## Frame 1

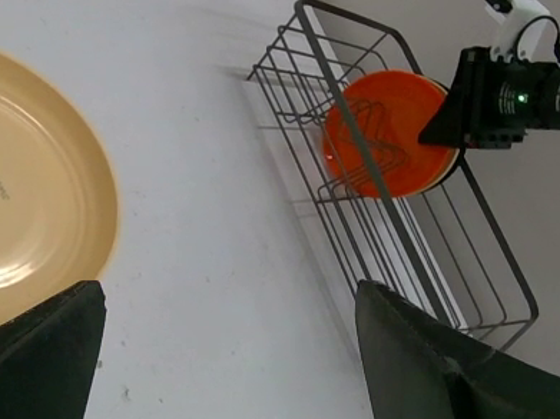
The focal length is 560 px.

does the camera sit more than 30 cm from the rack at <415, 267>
Yes.
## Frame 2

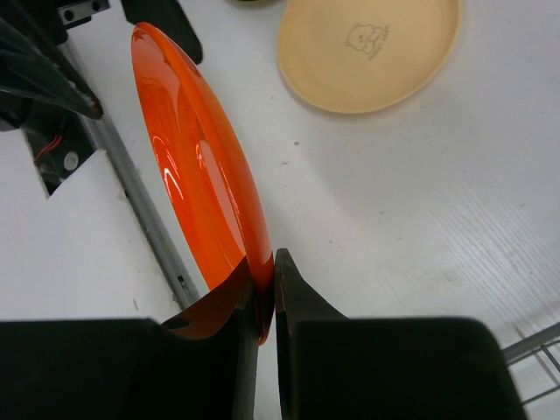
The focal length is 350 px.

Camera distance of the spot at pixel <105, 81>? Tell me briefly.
Somewhere near 53.6 cm.
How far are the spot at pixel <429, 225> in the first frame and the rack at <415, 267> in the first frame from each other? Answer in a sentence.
It comes to 33.5 cm.
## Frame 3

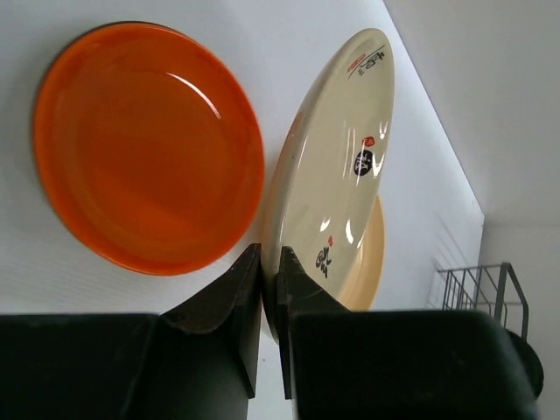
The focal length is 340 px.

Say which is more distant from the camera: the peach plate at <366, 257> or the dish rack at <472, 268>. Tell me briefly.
Farther: the dish rack
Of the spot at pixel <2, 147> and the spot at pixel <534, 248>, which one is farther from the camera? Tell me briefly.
The spot at pixel <534, 248>, by depth.
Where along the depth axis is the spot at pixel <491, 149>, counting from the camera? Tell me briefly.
Somewhere near 64.6 cm.
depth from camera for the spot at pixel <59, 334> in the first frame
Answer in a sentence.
Its depth is about 11.2 cm.
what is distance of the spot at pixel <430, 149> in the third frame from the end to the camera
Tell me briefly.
Somewhere near 64.6 cm.
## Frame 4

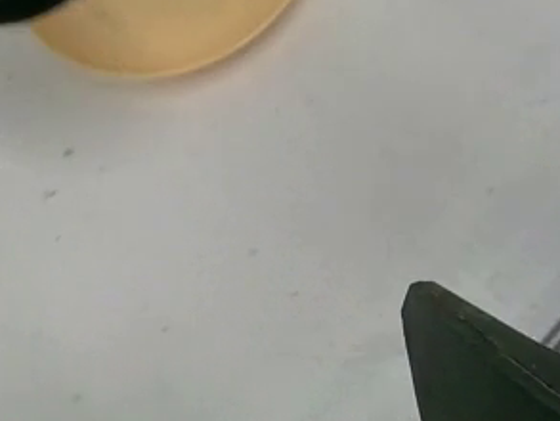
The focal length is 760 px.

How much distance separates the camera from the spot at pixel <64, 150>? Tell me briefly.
Somewhere near 45.2 cm.
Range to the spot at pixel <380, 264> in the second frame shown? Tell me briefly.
Approximately 36.3 cm.
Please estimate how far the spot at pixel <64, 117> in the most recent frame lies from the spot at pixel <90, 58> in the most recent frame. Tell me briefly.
About 4.0 cm.
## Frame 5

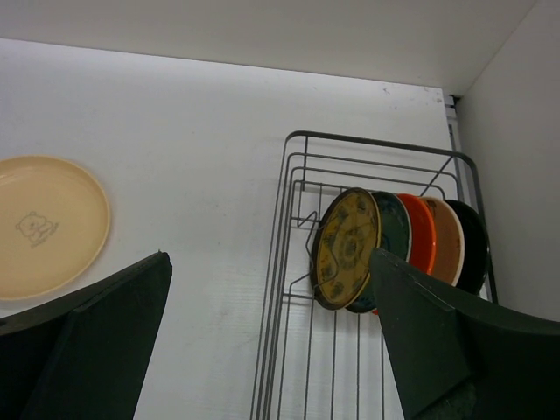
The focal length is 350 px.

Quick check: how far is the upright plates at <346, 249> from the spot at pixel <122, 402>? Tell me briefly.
Around 34.4 cm, point to point.
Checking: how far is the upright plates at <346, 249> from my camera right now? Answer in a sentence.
It's roughly 42.4 cm from the lens.
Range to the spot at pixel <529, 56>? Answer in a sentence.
The depth is 49.4 cm.
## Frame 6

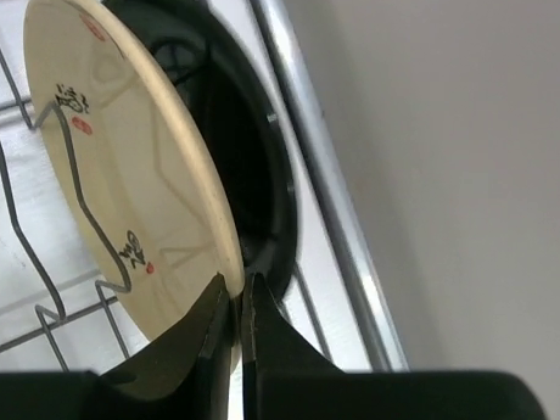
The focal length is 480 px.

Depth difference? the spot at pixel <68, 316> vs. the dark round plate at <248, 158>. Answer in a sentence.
The spot at pixel <68, 316> is farther by 10.0 cm.
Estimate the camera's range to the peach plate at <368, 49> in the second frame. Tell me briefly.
Maybe 39.2 cm.
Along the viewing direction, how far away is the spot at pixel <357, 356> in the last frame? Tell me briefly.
Estimated at 33.7 cm.
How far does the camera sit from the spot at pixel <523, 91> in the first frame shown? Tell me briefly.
About 52.8 cm from the camera.
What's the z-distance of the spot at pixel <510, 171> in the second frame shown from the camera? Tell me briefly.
33.2 cm.
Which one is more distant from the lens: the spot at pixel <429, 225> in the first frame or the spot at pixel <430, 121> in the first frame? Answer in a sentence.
The spot at pixel <429, 225> in the first frame is deeper.
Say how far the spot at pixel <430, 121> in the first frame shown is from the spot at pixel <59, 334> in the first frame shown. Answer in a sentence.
It's about 57.2 cm.
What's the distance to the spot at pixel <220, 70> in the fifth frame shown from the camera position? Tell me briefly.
About 62.1 cm.
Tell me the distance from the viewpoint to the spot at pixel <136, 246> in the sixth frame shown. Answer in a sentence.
It's about 19.6 cm away.
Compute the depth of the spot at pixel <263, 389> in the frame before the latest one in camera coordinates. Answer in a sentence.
It's roughly 41.4 cm from the lens.
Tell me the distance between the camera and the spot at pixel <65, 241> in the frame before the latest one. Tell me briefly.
Roughly 46.6 cm from the viewpoint.
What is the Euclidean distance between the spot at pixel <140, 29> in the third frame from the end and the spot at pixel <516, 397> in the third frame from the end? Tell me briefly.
Approximately 41.1 cm.
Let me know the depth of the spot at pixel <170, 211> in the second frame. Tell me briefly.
About 46.2 cm.
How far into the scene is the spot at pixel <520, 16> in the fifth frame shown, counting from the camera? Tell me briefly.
Depth: 50.6 cm.
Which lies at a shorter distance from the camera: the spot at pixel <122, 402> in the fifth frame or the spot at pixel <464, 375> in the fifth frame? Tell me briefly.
the spot at pixel <464, 375> in the fifth frame
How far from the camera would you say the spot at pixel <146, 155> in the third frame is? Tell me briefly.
Estimated at 21.7 cm.
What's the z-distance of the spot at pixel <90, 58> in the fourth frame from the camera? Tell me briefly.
45.9 cm or so.
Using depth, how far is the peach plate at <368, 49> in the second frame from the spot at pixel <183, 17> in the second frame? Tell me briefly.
Roughly 25.3 cm in a straight line.
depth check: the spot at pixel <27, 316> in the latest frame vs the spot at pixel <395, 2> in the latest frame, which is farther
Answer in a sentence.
The spot at pixel <395, 2> in the latest frame is deeper.
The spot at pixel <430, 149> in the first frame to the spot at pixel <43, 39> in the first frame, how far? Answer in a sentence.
That's roughly 41.8 cm.
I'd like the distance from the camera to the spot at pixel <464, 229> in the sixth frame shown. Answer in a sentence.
The depth is 32.7 cm.
